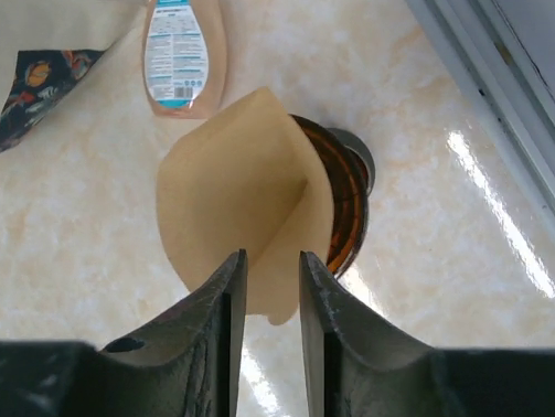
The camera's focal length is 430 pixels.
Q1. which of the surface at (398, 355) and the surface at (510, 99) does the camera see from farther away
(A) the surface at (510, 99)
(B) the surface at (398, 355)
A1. A

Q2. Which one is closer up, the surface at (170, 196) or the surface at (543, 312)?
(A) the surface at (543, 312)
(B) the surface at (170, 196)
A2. B

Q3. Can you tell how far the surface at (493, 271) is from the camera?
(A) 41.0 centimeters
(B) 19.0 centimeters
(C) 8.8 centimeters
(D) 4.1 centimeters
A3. A

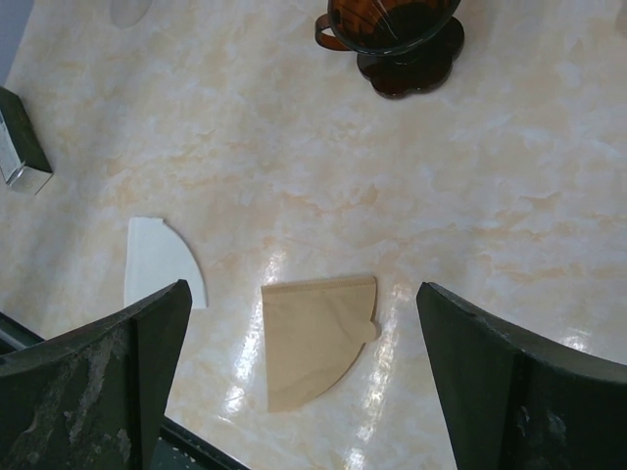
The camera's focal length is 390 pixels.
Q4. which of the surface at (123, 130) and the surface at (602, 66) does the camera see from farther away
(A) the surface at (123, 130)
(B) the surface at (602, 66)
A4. A

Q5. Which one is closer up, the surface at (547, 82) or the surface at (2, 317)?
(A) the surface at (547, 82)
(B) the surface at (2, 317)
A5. A

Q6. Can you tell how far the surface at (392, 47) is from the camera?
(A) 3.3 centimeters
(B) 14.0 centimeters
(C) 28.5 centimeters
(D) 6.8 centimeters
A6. C

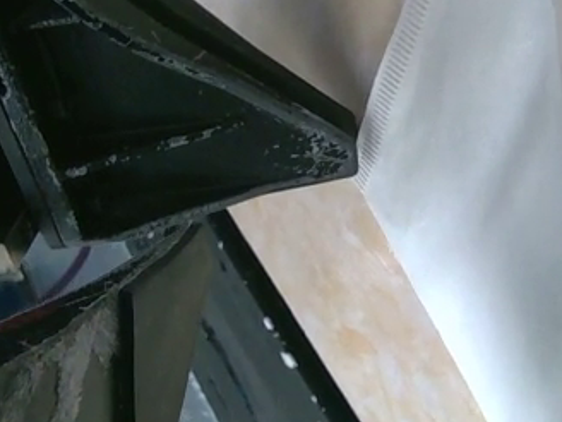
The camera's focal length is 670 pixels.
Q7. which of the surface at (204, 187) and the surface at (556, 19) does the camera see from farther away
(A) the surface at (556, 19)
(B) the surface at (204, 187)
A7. B

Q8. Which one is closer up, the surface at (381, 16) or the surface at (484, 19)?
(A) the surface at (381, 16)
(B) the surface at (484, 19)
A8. B

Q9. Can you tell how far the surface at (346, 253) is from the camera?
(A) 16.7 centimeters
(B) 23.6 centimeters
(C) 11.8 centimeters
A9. B

